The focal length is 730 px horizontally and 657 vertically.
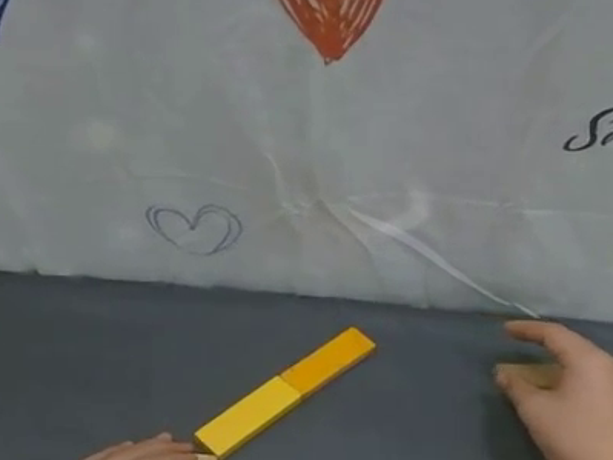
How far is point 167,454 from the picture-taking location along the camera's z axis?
0.50 m

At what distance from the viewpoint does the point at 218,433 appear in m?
0.54

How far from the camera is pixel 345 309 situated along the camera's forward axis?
2.189 ft

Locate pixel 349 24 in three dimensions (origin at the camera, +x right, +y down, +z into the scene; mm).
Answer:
(23, -128, 458)

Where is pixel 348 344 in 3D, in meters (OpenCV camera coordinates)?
(0.035, 0.109, 0.618)

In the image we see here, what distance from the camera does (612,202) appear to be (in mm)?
555

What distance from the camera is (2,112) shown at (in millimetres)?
507

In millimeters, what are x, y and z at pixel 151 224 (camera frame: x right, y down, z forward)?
(-129, -4, 606)

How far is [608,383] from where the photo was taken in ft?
1.62

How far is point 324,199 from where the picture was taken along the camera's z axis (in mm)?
552

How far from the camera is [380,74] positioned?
1.608 ft

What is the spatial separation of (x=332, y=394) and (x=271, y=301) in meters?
0.12

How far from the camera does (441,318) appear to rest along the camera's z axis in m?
0.67

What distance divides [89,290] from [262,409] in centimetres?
21.7
